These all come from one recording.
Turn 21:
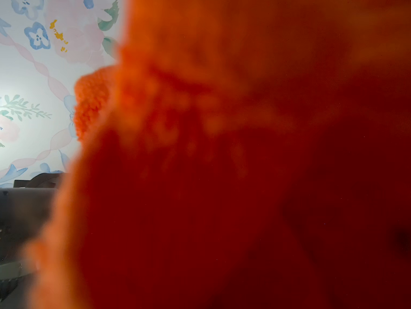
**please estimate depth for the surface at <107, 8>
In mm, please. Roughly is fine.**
498 millimeters

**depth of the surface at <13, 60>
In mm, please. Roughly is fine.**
434 millimeters

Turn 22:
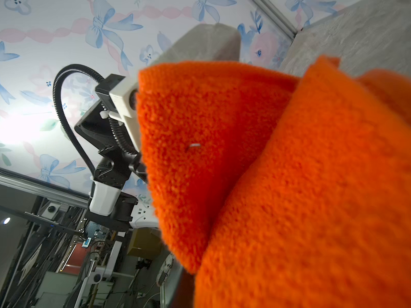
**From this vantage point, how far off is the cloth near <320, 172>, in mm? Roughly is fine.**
49 millimeters

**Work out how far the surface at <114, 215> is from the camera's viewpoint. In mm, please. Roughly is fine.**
497 millimeters

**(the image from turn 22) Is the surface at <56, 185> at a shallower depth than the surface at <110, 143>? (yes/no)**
No

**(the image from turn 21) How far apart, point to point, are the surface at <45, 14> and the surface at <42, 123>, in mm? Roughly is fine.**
303 millimeters

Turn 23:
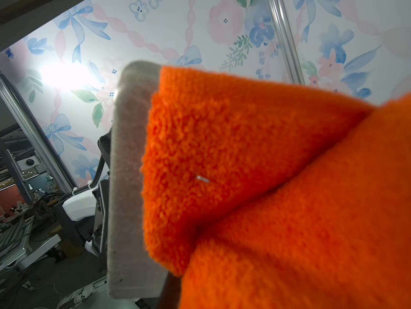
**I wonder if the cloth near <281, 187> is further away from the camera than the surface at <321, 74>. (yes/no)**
No

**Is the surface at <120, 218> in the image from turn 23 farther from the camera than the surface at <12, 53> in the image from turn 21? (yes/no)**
No

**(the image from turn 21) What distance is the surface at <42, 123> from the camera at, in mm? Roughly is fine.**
531 millimeters

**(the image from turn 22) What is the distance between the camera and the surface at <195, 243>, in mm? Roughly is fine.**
63 millimeters

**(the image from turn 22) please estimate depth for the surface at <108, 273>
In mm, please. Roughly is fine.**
689 millimeters

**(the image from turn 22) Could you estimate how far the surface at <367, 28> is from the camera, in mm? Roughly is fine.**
444 millimeters

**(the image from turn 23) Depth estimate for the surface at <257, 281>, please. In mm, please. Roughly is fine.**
49 millimeters

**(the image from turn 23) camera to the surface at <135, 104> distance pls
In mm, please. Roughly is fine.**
60 millimeters

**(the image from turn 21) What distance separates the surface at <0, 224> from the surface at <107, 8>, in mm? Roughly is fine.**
614 millimeters

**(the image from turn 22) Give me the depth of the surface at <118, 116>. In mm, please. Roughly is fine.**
207 millimeters

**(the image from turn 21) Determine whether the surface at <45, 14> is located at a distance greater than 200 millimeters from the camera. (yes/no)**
Yes

